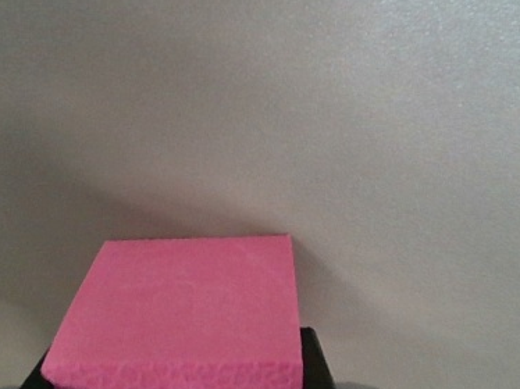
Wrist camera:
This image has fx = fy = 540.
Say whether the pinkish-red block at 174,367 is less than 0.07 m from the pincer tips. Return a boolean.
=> true
